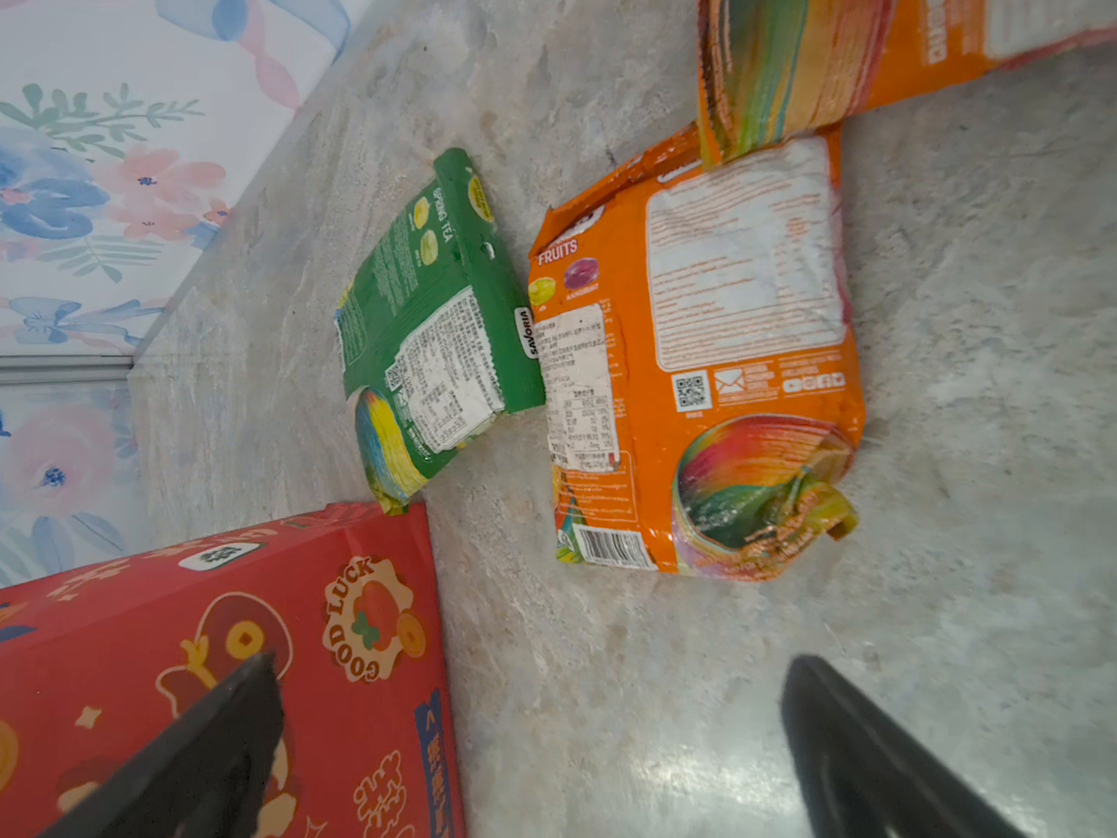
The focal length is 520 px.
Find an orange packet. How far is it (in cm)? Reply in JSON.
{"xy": [701, 371], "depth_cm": 17.0}
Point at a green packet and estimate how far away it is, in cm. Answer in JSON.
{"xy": [442, 324], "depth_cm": 25.3}
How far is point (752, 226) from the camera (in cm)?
16.4
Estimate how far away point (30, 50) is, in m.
0.333
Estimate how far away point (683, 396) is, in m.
0.175
